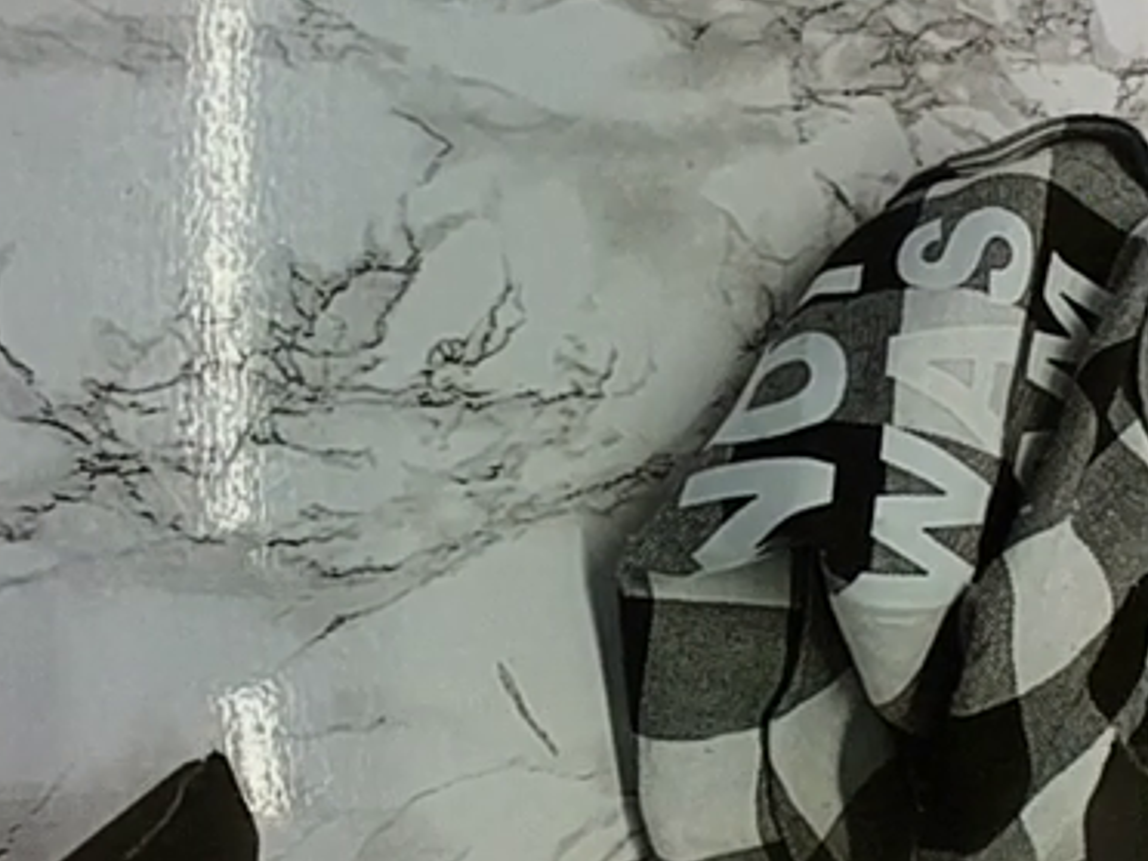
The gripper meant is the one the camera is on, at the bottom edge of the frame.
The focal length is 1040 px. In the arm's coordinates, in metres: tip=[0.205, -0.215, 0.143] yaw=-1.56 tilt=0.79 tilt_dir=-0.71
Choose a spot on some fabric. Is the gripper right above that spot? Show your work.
Fabric: pixel (982, 538)
Spot straight below the gripper: (318, 614)
Error right in the image: about 0.141 m
Error up in the image: about 0.011 m
Image right, in the arm's axes = (cos(yaw), sin(yaw)) = (cos(-1.56), sin(-1.56)) = (0.011, -1.000)
Image up, in the arm's axes = (-sin(yaw), cos(yaw)) = (1.000, 0.011)
Move = error right * image right + error up * image up = 0.141 * (0.011, -1.000) + 0.011 * (1.000, 0.011) = (0.013, -0.141) m
New position = tip + move = (0.205, -0.215) + (0.013, -0.141) = (0.218, -0.356) m
Length of the move = sqrt(0.013^2 + (-0.141)^2) = 0.142 m
Lined up (within 0.02 m)? 0.142 >= 0.02, so no
